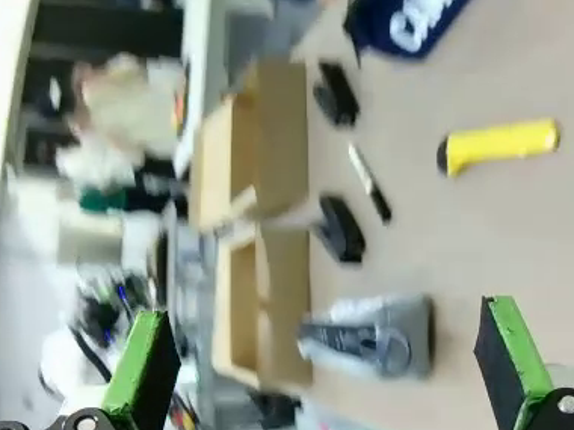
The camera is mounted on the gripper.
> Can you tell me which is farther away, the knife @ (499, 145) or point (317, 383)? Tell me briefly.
point (317, 383)
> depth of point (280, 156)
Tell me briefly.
It's roughly 34.0 inches from the lens.
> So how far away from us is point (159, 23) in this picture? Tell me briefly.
The depth is 238.1 inches.
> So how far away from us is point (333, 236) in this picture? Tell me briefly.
Somewhere near 27.9 inches.
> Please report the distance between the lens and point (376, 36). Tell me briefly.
Depth: 21.4 inches.
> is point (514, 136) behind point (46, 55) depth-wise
no
